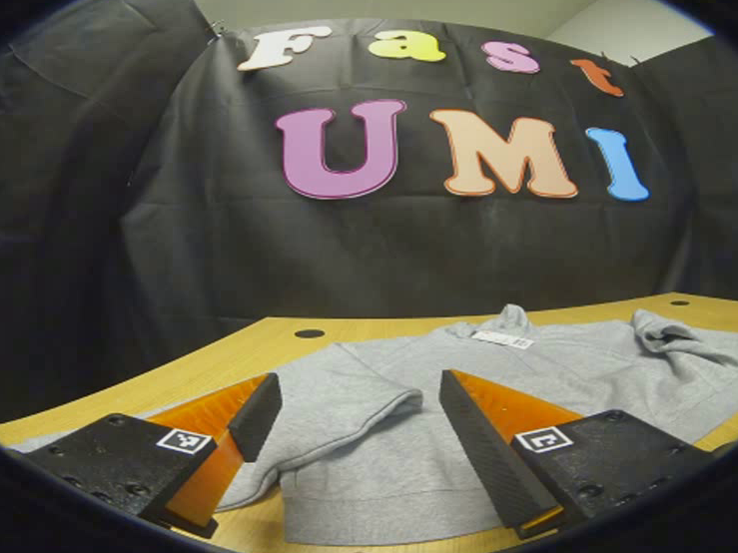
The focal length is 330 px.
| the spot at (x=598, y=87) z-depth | 623 millimeters |
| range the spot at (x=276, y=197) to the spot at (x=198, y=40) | 713 millimeters |
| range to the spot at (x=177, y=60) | 592 millimeters |
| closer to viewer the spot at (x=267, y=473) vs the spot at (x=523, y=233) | The spot at (x=267, y=473) |
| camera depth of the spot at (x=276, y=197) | 666 millimeters |
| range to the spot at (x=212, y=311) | 688 millimeters |
